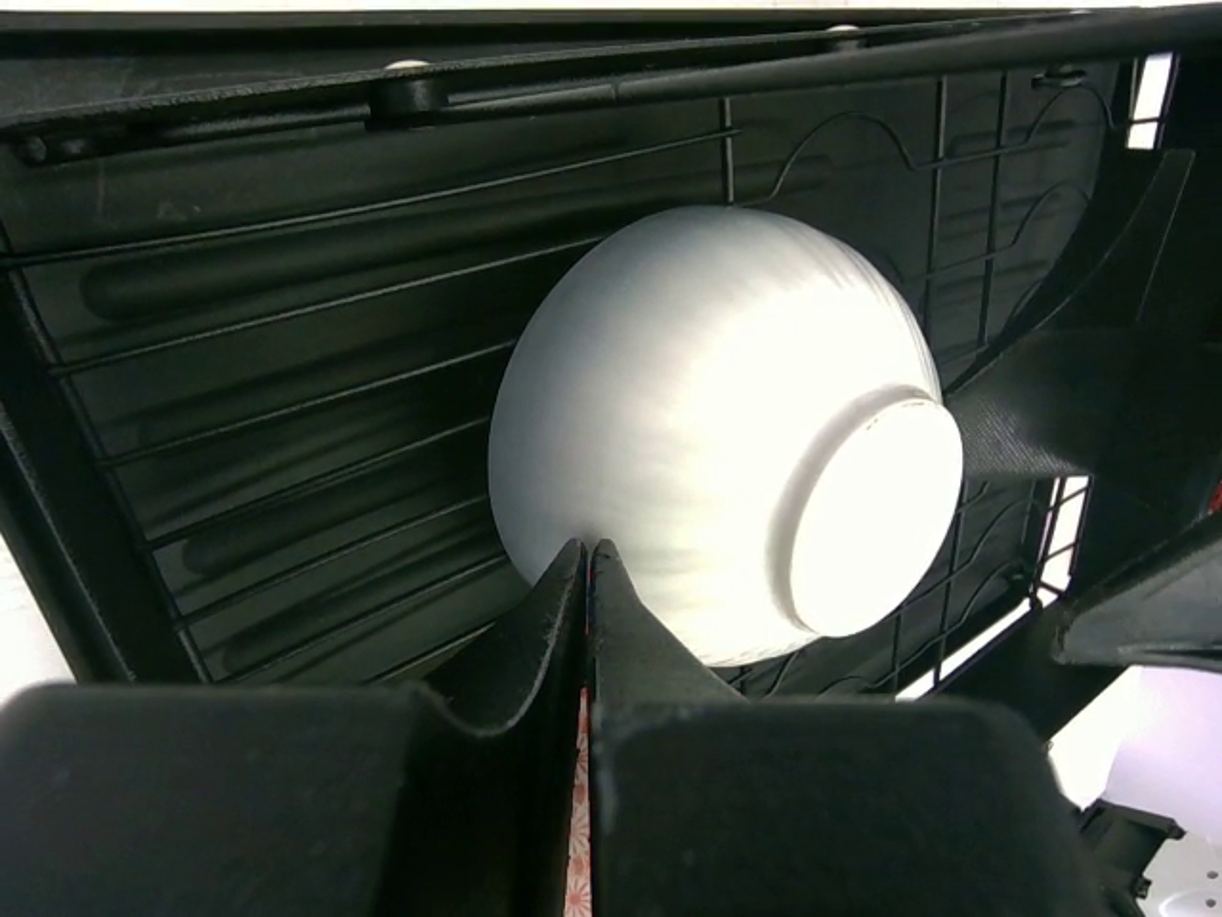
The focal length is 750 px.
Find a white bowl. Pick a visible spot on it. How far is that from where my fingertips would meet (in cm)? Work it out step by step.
Where the fingertips would meet: pixel (582, 587), depth ~ 14.8 cm
White bowl: pixel (718, 402), depth ~ 13.6 cm
Ahead = object depth - fingertip depth = 13.6 - 14.8 = -1.2 cm
Right of the fingertips ~ 2.5 cm
Down from the fingertips ~ -3.6 cm
Straight-line distance = sqrt(ahead**2 + right**2 + down**2) = sqrt((-1.2)**2 + 2.5**2 + (-3.6)**2) = 4.5 cm
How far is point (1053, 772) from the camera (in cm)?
3.2
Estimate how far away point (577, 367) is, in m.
0.15
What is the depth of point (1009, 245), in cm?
31.7
